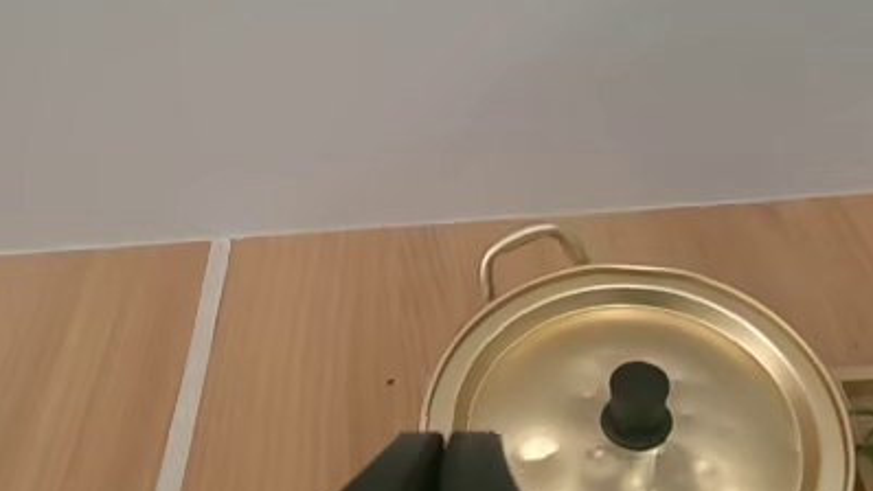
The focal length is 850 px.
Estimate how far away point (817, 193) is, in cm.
54.2
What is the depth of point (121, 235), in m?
0.52
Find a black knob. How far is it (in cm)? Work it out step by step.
Position in the image: (639, 421)
Edges: (637, 362), (637, 450)
Apparent size = 450 - 362 = 88 px
Physical size ≈ 3.4 cm
Depth = focal length * physical size / apparent size = 850 * 3.4 / 88 = 32.8 cm
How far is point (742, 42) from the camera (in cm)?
45.5
